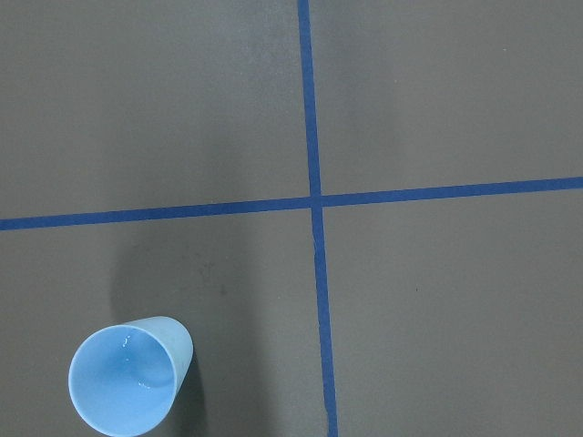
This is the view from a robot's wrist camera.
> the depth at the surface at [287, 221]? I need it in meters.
0.371 metres
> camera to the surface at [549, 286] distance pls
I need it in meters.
0.366 metres
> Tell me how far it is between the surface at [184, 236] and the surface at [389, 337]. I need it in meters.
0.201 metres
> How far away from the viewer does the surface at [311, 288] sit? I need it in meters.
0.370 metres
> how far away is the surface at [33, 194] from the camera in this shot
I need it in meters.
0.377 metres
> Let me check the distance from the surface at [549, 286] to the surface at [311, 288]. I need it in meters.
0.208 metres
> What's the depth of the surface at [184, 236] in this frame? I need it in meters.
0.373 metres
